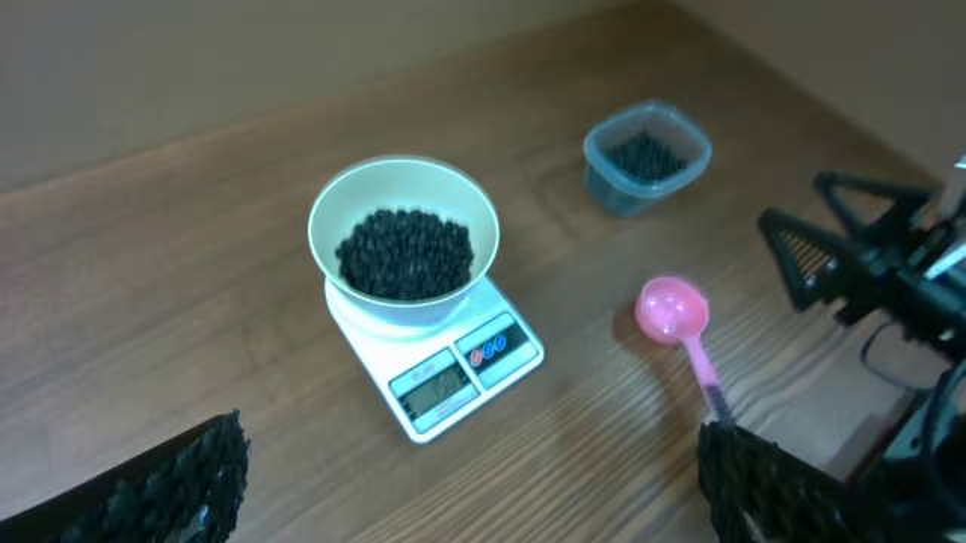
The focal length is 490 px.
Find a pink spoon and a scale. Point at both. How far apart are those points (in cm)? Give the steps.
Pink spoon: at (672, 314), depth ~ 50.5 cm
Scale: at (441, 364), depth ~ 45.0 cm
Difference across the image ~ 23.7 cm
Depth difference = 50.5 - 45.0 = 5.5 cm
Total distance = sqrt(difference across the image**2 + depth difference**2) = sqrt(23.7**2 + 5.5**2) = 24.3 cm
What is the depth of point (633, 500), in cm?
43.0
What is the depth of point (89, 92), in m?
0.491
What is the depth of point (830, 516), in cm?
6.4
